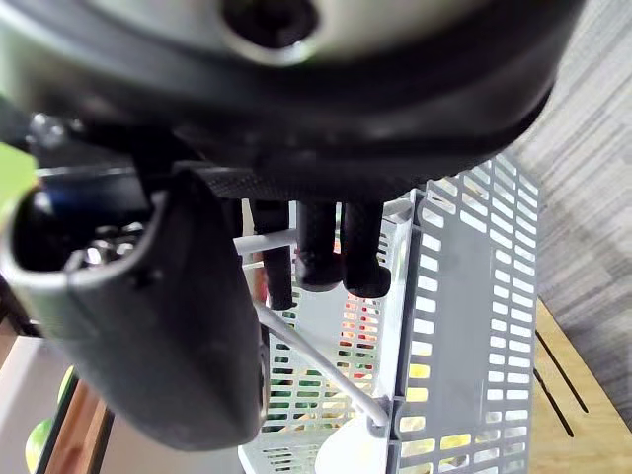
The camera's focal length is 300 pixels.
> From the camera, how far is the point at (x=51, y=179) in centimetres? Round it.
5 cm
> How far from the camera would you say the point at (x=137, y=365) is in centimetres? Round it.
6 cm
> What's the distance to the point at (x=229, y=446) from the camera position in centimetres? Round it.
9 cm
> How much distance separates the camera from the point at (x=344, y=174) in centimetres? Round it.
6 cm
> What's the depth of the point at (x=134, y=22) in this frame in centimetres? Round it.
4 cm
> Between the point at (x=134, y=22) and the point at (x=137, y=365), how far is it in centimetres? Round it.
6 cm
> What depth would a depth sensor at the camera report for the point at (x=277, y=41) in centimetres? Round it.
4 cm
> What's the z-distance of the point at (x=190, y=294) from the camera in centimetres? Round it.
6 cm
